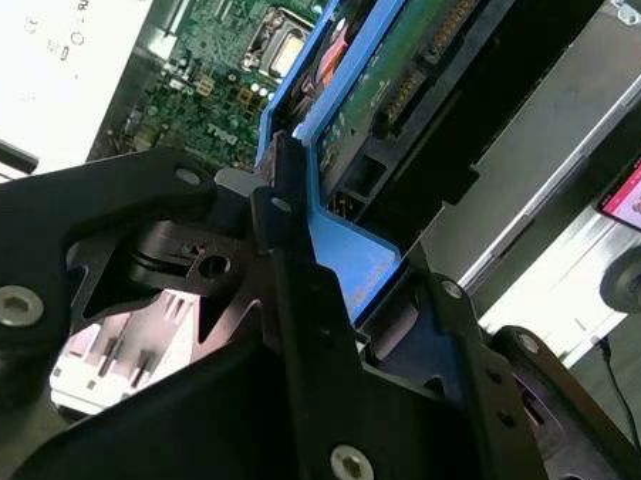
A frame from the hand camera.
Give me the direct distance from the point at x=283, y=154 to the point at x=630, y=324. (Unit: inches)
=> About 73 in, straight-line.
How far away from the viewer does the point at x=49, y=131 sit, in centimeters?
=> Around 30 cm.
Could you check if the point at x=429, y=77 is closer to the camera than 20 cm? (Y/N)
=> Y.
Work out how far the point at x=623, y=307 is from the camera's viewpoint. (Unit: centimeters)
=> 58 cm from the camera.
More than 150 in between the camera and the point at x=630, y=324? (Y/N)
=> N.
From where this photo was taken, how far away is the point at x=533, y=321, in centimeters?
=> Roughly 60 cm from the viewpoint.
